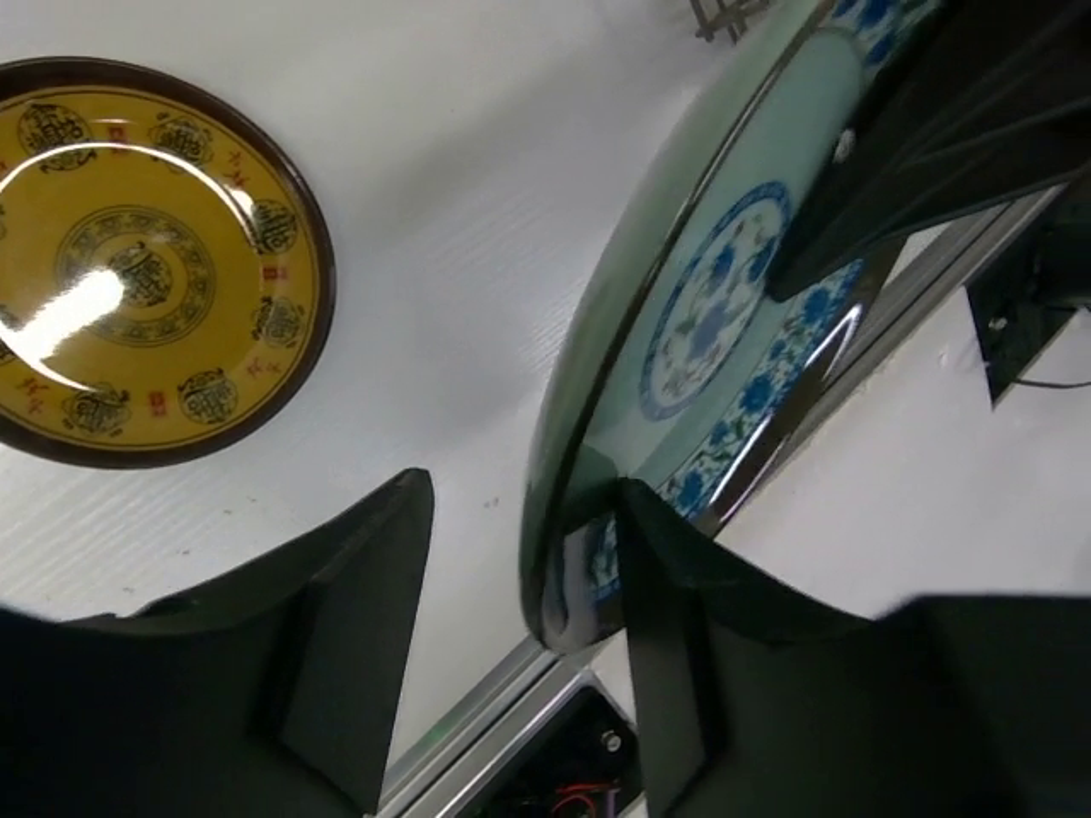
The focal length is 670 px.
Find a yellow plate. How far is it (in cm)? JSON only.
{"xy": [167, 254], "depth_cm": 26.0}
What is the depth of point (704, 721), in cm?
6.4
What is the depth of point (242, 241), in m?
0.272
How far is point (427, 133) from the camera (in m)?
0.314
